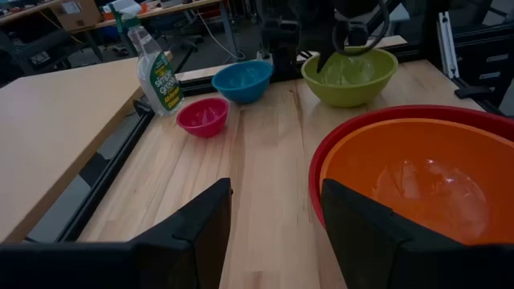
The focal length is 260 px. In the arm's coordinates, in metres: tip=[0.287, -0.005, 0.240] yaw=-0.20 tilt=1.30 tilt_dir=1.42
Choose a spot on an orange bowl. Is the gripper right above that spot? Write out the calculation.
Orange bowl: at (429, 165)
Where the gripper would land: below the picture
Gap right in the picture ~ 0.183 m
Gap up in the picture ~ 0.182 m
Picture right, in the arm's axes = (cos(yaw), sin(yaw)) = (cos(-0.20), sin(-0.20)) = (0.980, -0.199)
Picture up, in the arm's axes = (-sin(yaw), cos(yaw)) = (0.199, 0.980)
Move = gap right * picture right + gap up * picture up = 0.183 * (0.980, -0.199) + 0.182 * (0.199, 0.980) = (0.216, 0.142) m
Goal = tip + move = (0.287, -0.005) + (0.216, 0.142) = (0.503, 0.137) m
Length of the move = sqrt(0.216**2 + 0.142**2) = 0.258 m
Lined up (within 0.02 m)? 0.258 >= 0.02, so no
